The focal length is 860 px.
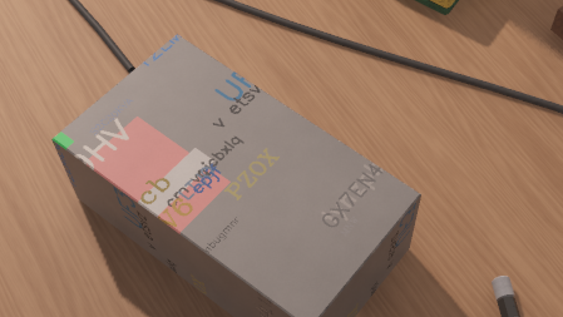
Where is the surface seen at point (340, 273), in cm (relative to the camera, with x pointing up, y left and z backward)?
(-5.5, -2.8, -40.8)

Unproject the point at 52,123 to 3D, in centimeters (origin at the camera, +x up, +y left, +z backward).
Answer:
(2.1, 13.6, -53.5)

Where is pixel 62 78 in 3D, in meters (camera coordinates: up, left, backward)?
(0.050, 0.135, -0.553)

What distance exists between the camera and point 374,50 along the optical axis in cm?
55.4

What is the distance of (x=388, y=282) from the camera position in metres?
0.473

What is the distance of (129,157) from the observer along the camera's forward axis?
44.6 centimetres

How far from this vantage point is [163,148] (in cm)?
44.8

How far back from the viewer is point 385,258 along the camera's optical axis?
0.444m

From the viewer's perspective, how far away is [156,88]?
469 mm

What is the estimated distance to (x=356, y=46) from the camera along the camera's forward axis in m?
0.557

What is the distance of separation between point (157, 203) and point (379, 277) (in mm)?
122

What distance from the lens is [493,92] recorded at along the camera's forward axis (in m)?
0.540

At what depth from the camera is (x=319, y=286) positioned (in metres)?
0.405
